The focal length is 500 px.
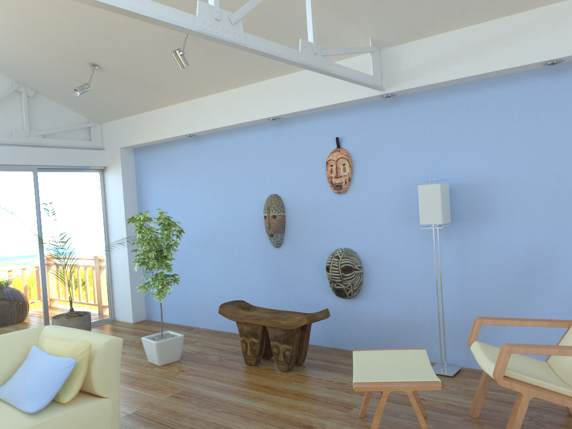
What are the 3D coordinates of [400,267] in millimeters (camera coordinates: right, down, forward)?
(963, 445, 4176)

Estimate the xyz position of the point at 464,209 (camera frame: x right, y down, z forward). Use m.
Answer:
(1.38, -0.04, 3.82)

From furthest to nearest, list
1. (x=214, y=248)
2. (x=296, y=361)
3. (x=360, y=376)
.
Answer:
(x=214, y=248) > (x=296, y=361) > (x=360, y=376)

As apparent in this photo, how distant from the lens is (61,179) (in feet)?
19.7

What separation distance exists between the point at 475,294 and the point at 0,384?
3315 millimetres

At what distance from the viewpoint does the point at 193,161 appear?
18.5 feet

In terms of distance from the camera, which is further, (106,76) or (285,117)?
(106,76)

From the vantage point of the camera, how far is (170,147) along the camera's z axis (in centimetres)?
588

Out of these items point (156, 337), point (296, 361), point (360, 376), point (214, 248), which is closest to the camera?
point (360, 376)

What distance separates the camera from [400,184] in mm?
4130

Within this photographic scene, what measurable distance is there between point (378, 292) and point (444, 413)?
4.40ft

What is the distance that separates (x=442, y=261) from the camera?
3.95 metres

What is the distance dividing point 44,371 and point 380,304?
2.66 m

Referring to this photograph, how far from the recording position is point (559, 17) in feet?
10.4

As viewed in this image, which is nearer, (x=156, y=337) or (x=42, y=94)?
(x=156, y=337)

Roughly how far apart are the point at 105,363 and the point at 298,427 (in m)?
1.23

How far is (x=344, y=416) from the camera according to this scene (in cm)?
316

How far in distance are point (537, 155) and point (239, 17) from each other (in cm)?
228

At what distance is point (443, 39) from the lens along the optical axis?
3640 millimetres

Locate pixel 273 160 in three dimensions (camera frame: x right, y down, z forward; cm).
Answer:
(-13, -54, 494)

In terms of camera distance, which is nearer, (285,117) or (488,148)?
(488,148)

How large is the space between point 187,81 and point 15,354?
2.95 meters

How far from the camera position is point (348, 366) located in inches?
161
